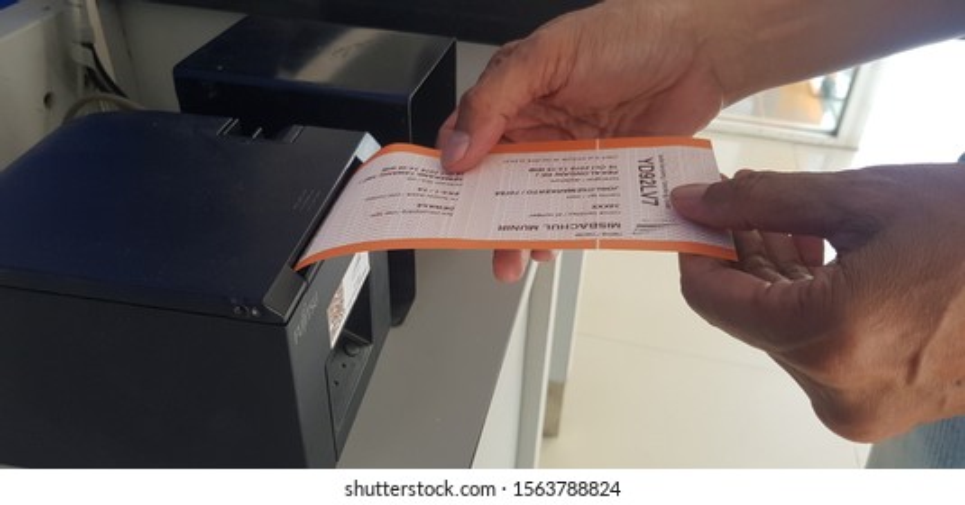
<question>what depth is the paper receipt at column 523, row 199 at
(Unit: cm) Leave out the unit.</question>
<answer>51.4</answer>
